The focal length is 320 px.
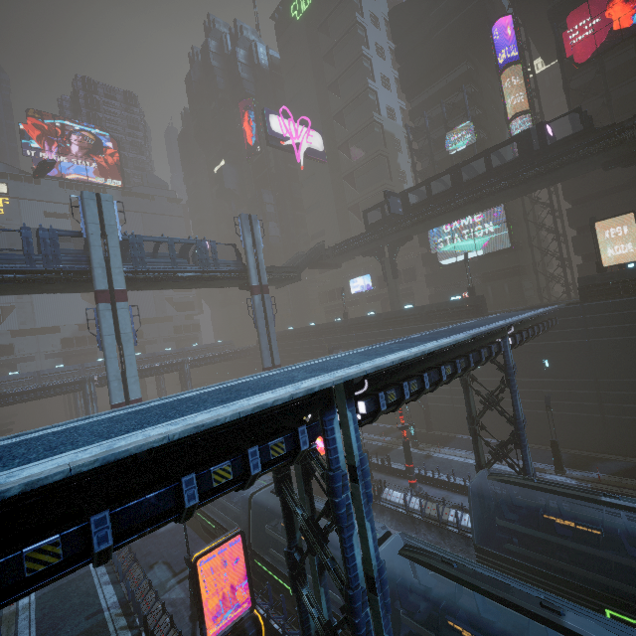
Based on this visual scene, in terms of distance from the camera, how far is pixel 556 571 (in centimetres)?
1377

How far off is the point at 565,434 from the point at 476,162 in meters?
30.8

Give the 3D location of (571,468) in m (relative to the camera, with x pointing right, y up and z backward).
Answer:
(19.03, -11.28, -23.83)

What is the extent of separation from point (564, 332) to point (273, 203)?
65819mm

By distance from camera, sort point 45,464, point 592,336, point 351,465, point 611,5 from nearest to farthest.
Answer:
point 45,464
point 351,465
point 592,336
point 611,5

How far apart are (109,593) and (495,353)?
85.7 feet

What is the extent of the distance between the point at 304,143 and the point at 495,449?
195 feet

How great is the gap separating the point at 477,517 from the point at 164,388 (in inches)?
2518

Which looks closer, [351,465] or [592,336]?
[351,465]

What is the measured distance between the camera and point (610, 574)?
12867 millimetres

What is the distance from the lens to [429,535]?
20078 millimetres

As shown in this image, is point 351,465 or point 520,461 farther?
point 520,461

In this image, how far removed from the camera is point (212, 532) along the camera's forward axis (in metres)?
21.6

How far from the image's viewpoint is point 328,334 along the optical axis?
47500mm

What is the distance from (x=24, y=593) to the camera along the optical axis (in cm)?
444

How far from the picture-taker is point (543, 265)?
39.5 metres

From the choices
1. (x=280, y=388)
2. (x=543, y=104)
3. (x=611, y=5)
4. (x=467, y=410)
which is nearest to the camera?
(x=280, y=388)

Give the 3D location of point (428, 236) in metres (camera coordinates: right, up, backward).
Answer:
(15.61, 11.55, -44.81)

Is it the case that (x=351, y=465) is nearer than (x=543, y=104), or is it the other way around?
(x=351, y=465)

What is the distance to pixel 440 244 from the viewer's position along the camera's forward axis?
4362cm

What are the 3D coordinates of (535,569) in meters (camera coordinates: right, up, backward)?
(9.11, -10.57, -13.34)

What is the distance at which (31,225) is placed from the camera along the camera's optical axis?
244 feet

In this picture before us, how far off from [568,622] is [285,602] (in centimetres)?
1280
